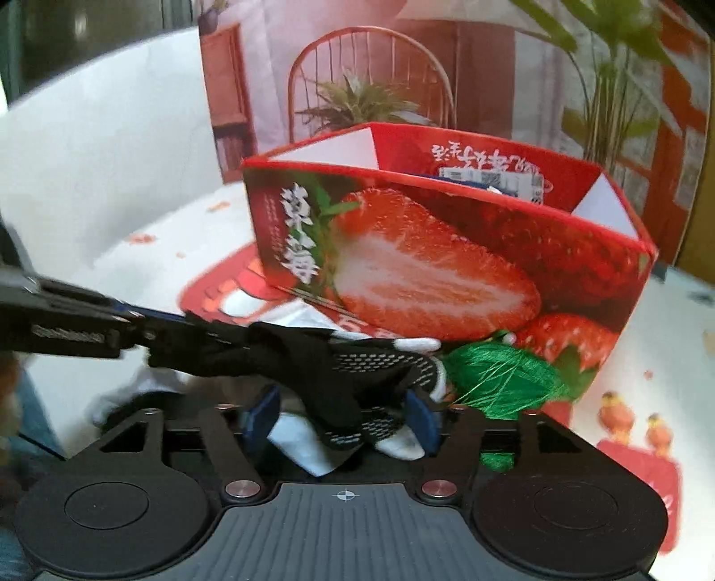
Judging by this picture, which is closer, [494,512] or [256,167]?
[494,512]

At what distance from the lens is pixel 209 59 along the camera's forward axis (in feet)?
2.454

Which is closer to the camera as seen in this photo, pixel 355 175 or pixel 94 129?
pixel 355 175

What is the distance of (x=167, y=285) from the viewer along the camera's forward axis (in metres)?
0.355

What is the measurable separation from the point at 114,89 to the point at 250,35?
1.985 feet

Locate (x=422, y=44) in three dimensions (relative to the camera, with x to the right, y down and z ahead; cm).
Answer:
(15.1, -53.0, 48.7)

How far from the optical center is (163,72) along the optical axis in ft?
2.778

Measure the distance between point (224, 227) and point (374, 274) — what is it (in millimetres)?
311

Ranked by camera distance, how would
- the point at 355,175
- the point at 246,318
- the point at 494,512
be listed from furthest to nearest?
1. the point at 246,318
2. the point at 355,175
3. the point at 494,512

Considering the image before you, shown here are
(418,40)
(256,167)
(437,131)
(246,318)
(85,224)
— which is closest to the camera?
(256,167)

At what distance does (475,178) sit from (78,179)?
4.297 ft

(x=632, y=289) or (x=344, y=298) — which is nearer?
(x=632, y=289)

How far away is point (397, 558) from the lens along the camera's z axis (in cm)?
4.1

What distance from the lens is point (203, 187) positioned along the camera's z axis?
46.63 inches

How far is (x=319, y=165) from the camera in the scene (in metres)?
0.216

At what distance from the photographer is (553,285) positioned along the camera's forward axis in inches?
6.74

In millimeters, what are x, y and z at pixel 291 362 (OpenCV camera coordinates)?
(-28, 25, 173)

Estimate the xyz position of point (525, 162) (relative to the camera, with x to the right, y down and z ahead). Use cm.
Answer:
(21.0, -17.8, 32.2)

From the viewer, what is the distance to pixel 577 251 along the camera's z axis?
0.497 feet

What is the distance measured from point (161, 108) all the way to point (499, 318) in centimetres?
131.1

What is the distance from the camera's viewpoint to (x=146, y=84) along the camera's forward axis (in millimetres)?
843

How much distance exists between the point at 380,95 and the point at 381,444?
27.42 inches

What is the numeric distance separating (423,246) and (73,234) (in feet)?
4.499
